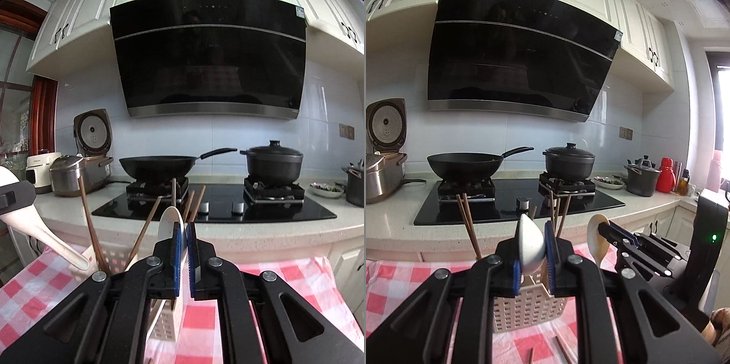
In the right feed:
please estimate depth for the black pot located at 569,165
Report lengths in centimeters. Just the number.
71.1
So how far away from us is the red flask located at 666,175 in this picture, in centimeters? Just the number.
97.9
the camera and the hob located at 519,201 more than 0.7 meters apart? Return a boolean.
False
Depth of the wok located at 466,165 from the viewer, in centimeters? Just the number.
50.3
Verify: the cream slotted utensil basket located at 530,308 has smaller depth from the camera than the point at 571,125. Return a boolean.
True
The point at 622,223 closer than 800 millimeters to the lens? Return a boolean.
True
